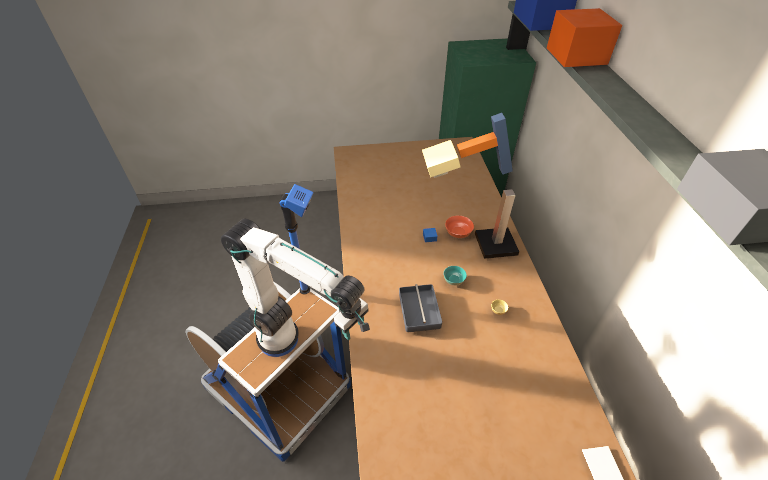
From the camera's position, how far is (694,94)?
5.348 ft

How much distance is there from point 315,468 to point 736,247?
2.12 meters

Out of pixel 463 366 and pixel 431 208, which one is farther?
pixel 431 208

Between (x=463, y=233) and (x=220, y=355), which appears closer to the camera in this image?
(x=220, y=355)

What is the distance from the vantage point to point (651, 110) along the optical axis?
5.991ft

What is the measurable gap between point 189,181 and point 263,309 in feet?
8.07

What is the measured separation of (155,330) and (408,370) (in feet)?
6.48

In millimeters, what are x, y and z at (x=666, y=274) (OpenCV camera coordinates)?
(1187, 145, 1858)

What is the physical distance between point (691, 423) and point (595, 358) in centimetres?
68.5

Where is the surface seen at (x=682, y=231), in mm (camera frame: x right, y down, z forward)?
(1181, -34, 1748)

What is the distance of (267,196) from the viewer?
3905mm

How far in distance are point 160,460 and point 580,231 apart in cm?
262.6

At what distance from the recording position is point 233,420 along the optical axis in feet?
8.28

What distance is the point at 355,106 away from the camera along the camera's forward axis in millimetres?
3416

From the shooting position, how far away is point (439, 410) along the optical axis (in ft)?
5.58

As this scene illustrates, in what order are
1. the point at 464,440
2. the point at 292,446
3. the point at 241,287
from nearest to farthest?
the point at 464,440
the point at 292,446
the point at 241,287

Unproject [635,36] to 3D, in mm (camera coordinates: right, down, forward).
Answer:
(1089, -881, 1915)

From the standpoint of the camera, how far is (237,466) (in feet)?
7.72

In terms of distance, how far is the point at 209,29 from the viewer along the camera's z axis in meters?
2.90

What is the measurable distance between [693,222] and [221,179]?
10.861 ft

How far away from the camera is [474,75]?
282.0 centimetres

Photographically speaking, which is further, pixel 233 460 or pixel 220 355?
pixel 233 460

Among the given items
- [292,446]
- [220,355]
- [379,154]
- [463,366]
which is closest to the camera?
[463,366]
